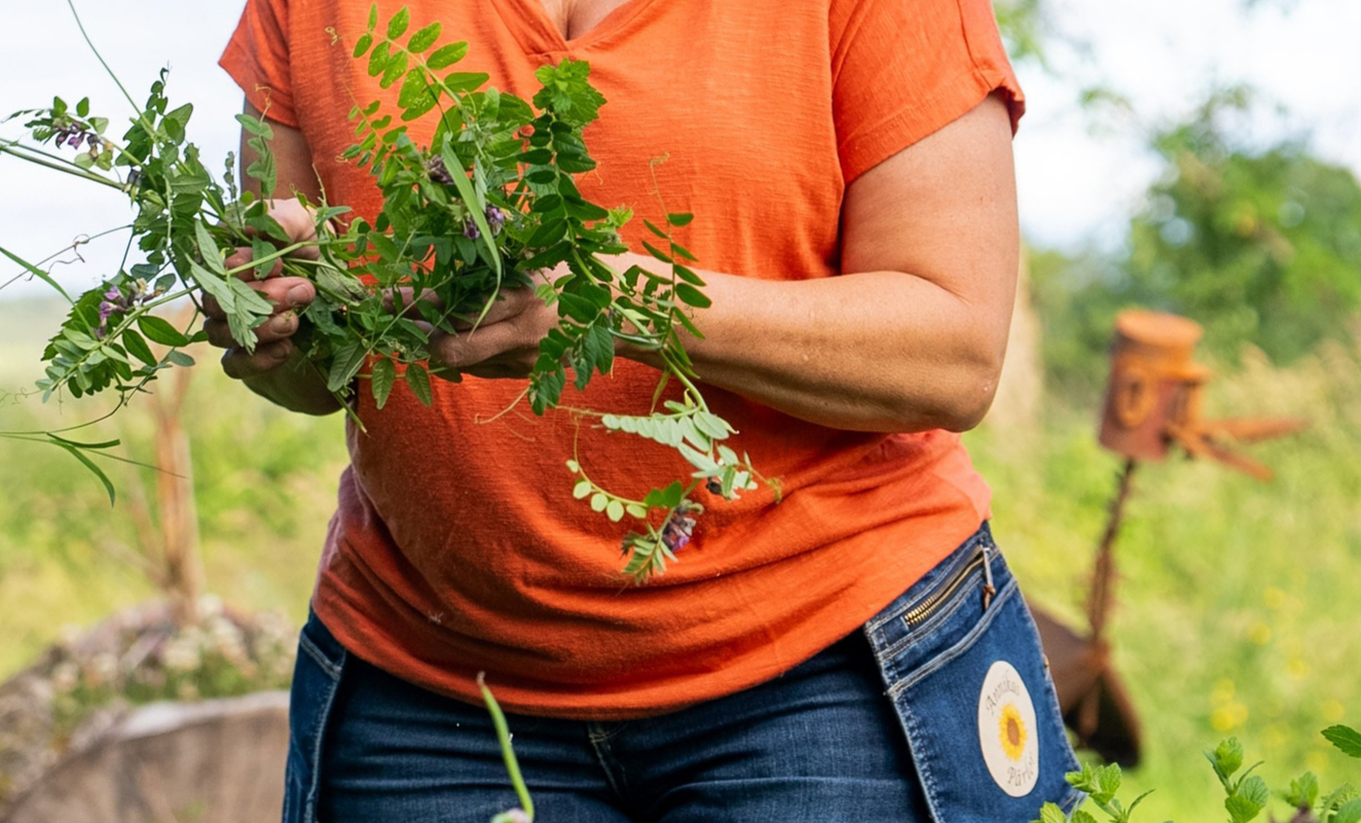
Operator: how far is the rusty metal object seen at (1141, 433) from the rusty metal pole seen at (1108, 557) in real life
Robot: around 0.21 m
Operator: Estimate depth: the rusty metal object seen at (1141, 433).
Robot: around 2.98 m
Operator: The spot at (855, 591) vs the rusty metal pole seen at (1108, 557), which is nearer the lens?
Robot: the spot at (855, 591)
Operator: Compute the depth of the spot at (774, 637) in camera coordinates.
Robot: around 1.44 m
